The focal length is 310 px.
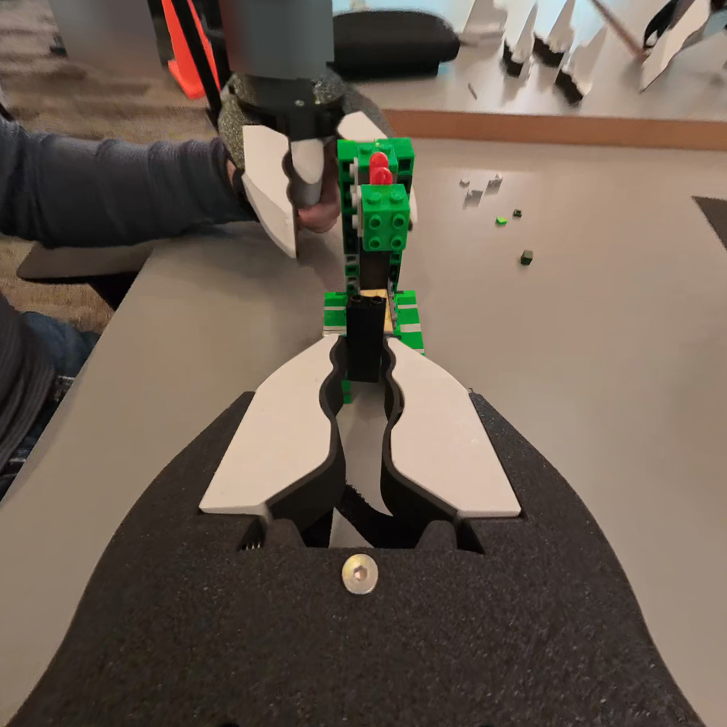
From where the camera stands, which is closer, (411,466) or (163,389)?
(411,466)

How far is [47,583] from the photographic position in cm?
17.8

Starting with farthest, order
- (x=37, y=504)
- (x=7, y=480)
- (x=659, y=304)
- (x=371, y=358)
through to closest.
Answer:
(x=659, y=304)
(x=7, y=480)
(x=37, y=504)
(x=371, y=358)

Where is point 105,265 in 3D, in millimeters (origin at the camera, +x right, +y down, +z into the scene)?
(-315, -120, 373)

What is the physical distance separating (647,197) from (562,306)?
20.7 cm

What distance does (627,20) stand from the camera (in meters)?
0.525

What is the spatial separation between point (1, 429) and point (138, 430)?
0.347ft

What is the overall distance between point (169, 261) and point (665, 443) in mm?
441

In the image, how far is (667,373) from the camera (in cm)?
23.9

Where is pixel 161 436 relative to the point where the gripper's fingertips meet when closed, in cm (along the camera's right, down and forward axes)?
(-14.5, 6.2, 7.5)

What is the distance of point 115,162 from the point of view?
0.273 m

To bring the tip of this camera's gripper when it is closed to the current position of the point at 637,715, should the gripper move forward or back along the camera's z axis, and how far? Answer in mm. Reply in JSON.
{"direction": "back", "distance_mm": 106}

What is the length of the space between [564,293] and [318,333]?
0.225 meters

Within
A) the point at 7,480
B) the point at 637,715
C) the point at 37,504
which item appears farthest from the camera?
the point at 7,480

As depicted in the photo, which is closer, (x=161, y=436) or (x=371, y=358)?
(x=371, y=358)

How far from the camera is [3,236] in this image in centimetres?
130.8

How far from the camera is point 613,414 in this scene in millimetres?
223

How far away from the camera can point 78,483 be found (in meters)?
0.204

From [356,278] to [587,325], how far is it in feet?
0.707

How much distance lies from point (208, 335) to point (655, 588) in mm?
346

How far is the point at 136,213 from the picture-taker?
0.291m

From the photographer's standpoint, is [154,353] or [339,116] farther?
[154,353]

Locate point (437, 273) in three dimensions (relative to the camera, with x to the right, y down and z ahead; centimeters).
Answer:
(7.0, -8.6, 29.1)

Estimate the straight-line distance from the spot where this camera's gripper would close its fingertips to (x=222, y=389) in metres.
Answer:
0.145

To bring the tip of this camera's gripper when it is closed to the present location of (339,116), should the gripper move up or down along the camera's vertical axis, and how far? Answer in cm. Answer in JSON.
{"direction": "up", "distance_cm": 15.8}

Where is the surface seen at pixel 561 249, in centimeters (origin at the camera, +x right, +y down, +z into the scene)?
(19.7, -11.3, 30.4)

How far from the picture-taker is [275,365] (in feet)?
0.804
